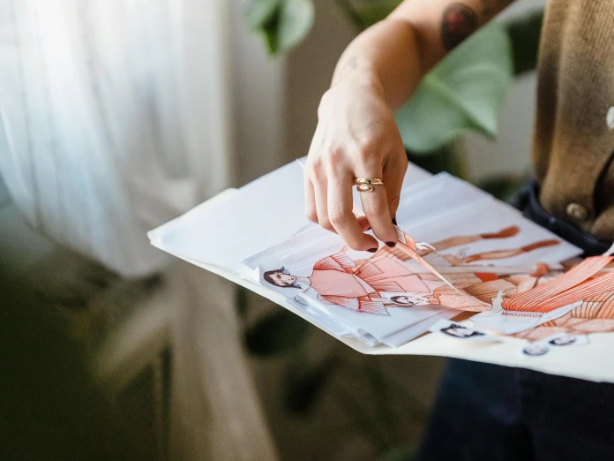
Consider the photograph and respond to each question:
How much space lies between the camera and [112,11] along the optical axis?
656 millimetres

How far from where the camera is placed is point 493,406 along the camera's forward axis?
0.70m

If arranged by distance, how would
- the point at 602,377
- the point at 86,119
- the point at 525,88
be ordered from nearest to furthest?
1. the point at 602,377
2. the point at 86,119
3. the point at 525,88

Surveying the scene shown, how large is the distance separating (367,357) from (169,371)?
564 mm

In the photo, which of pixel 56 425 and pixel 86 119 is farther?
pixel 86 119

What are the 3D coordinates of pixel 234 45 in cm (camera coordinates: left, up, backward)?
(13, 32, -103)

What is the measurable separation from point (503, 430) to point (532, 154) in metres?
0.32

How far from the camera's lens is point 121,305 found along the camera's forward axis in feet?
2.33

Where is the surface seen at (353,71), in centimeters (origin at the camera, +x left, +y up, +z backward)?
(-4, 14, -52)

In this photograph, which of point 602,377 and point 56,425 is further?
point 56,425

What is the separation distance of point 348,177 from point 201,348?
559 millimetres

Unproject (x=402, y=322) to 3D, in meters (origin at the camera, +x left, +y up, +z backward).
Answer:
(-0.07, -0.07, -0.44)

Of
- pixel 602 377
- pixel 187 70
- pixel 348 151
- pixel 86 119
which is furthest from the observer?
pixel 187 70

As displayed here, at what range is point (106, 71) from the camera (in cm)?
65

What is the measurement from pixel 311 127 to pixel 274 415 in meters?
0.60

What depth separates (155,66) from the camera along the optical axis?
0.78 meters

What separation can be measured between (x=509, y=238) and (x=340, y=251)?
0.59 ft

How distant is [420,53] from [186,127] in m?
0.39

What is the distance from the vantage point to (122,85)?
70cm

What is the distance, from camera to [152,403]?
74cm

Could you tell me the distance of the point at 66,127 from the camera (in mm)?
609

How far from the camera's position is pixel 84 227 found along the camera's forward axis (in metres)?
0.65
